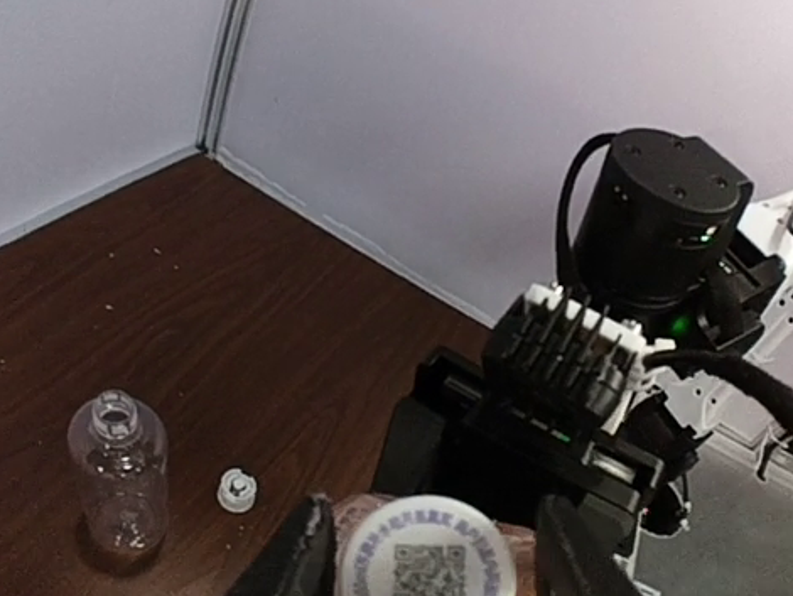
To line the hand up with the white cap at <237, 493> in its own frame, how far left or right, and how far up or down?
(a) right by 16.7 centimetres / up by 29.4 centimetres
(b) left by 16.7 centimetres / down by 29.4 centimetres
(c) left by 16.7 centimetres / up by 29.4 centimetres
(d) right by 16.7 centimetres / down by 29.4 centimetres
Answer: (b) left by 16.7 centimetres / down by 29.4 centimetres
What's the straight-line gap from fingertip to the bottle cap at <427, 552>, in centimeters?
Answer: 1.7 centimetres
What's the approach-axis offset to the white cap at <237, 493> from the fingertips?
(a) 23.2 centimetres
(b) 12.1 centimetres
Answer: (a) 23.2 centimetres
